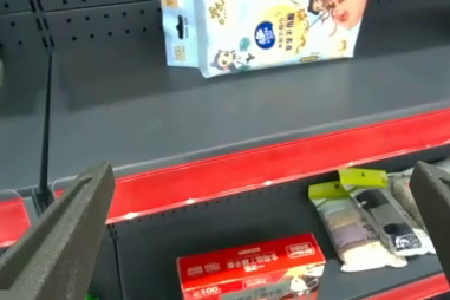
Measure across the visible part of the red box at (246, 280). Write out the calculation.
Physical size ≈ 23.1 cm
Endpoints: (183, 293), (322, 266)
Size in pixels = √((322 - 183)² + (293 - 266)²) = 142 px
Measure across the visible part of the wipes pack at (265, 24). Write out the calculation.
Physical size ≈ 24.3 cm
Endpoints: (163, 24), (359, 24)
Size in pixels = 359 - 163 = 196 px
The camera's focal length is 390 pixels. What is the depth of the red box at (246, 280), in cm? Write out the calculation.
Distance = focal length · physical size / size in pixels = 390 · 23.1 / 142 = 63.4 cm
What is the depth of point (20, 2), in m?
0.50
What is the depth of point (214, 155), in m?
0.37
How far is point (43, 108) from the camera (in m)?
0.44
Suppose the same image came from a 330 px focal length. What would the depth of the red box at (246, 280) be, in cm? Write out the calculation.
Distance = focal length · physical size / size in pixels = 330 · 23.1 / 142 = 53.7 cm
